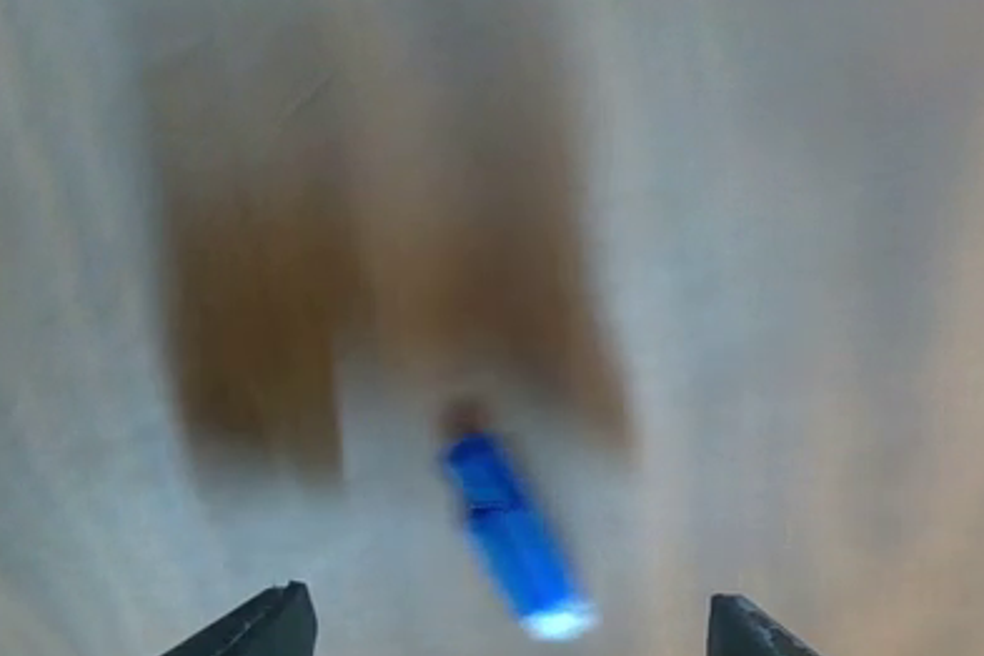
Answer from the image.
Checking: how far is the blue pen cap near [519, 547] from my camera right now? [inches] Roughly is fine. about 7 in
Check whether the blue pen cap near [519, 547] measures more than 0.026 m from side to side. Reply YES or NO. NO
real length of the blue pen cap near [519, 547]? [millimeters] about 41 mm
